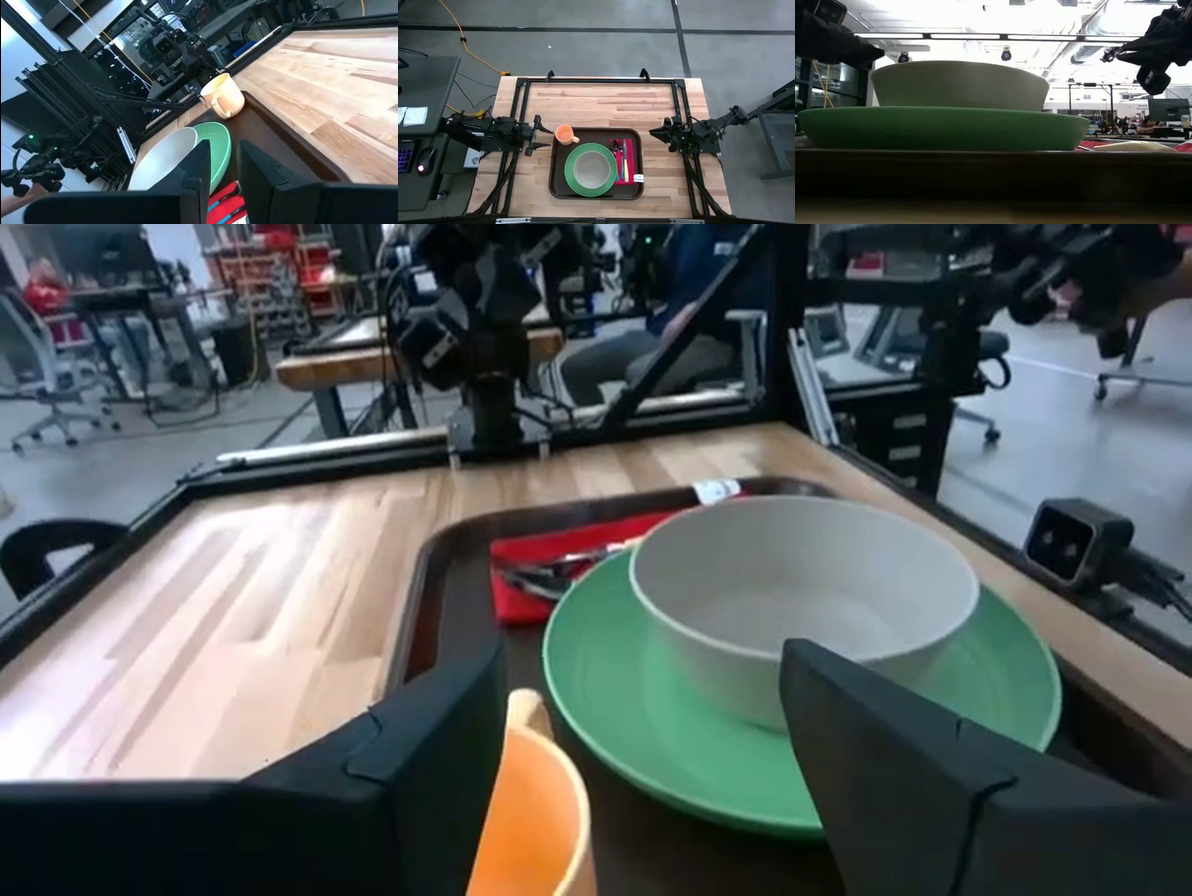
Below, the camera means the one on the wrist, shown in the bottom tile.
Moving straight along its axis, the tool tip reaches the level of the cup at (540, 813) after 7.1 cm.
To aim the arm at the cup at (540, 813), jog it 3.1 cm left and 9.7 cm down.
